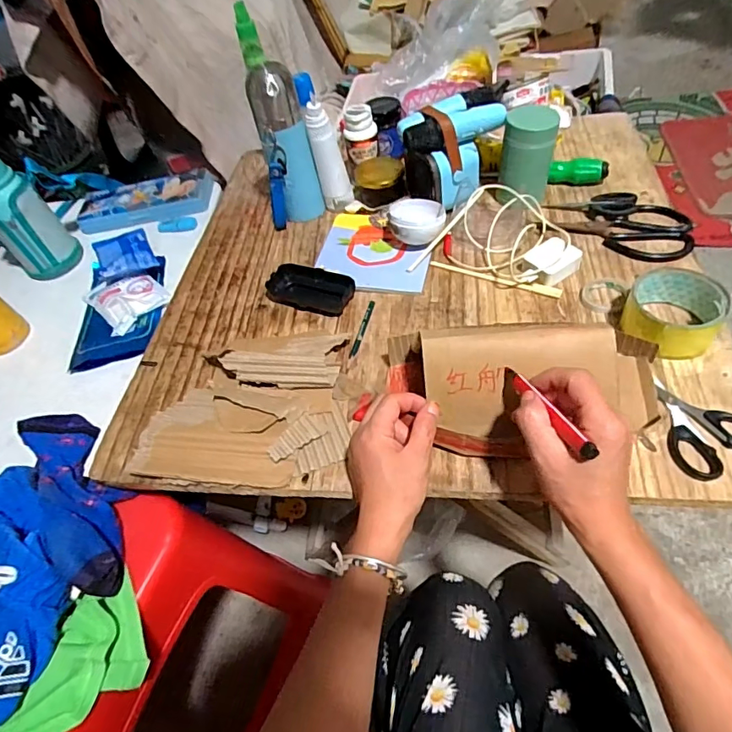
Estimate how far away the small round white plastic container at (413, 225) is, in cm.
62.0
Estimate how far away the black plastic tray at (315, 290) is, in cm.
60.2
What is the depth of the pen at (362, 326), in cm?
55.7
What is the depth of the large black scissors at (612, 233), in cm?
59.8
